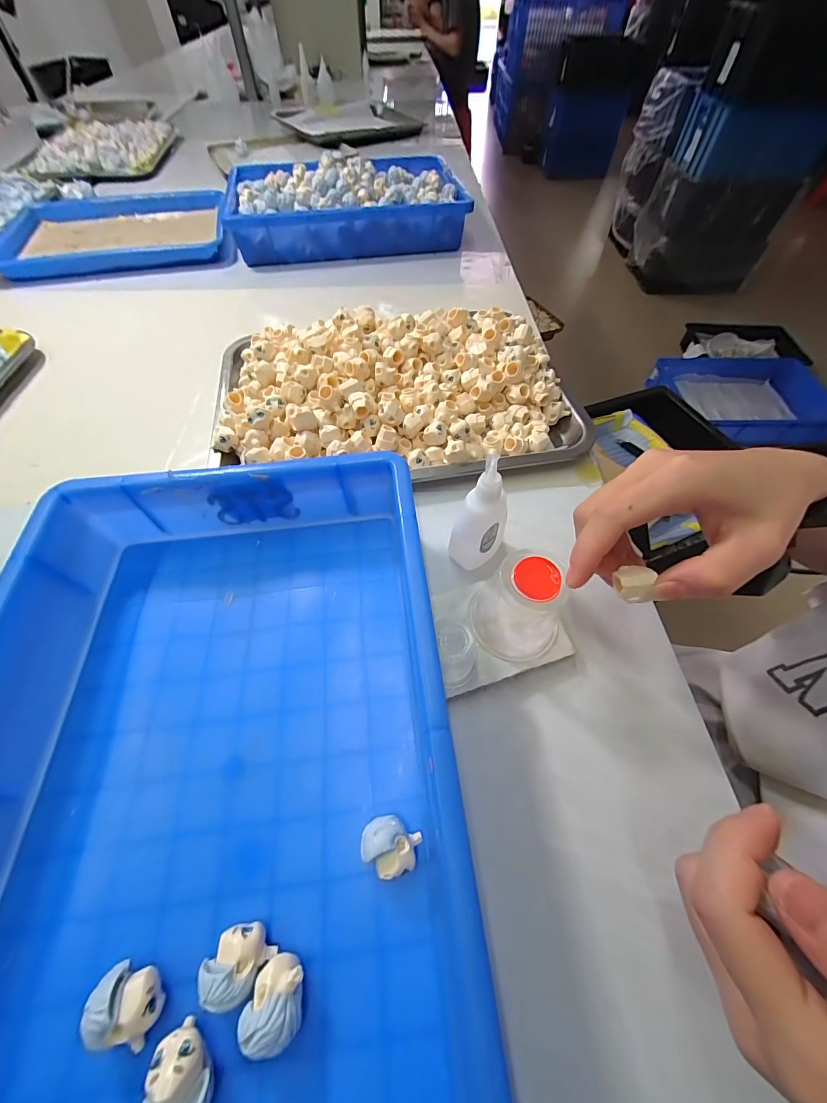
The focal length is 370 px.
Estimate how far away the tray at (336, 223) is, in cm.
60.6
